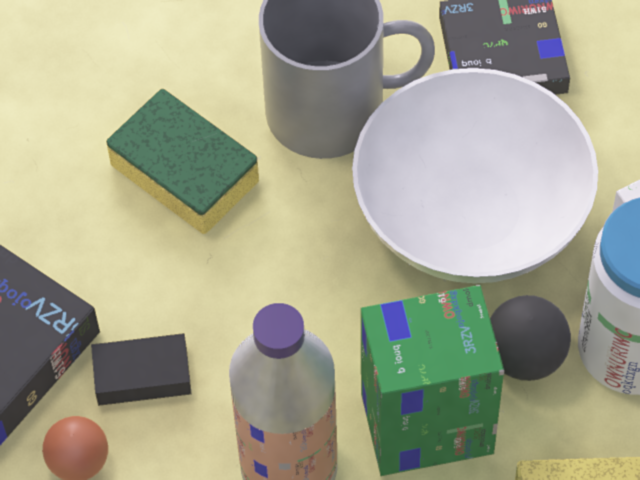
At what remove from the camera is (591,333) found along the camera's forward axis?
4.624 ft

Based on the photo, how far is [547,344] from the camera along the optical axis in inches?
55.54

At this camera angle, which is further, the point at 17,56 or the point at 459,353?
the point at 17,56

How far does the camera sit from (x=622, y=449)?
1.426 metres

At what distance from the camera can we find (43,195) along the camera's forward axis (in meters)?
1.533

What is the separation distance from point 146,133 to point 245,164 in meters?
0.075

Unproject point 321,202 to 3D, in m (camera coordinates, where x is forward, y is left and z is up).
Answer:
(1.526, -0.001, 0.026)

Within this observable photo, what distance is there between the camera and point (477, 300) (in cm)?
134.4

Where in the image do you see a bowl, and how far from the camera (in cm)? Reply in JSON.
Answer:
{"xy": [475, 175], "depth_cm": 153.0}

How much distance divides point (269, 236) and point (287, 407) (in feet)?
0.817

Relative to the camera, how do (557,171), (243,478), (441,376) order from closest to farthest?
(441,376) → (243,478) → (557,171)

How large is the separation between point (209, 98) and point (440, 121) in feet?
0.560

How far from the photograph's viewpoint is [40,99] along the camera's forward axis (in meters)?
1.574

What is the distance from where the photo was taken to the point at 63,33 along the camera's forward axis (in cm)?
160.3

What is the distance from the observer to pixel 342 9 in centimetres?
152.3

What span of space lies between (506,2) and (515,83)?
0.097 metres

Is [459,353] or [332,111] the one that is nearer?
[459,353]

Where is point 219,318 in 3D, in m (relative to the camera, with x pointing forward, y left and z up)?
(1.481, 0.069, -0.054)
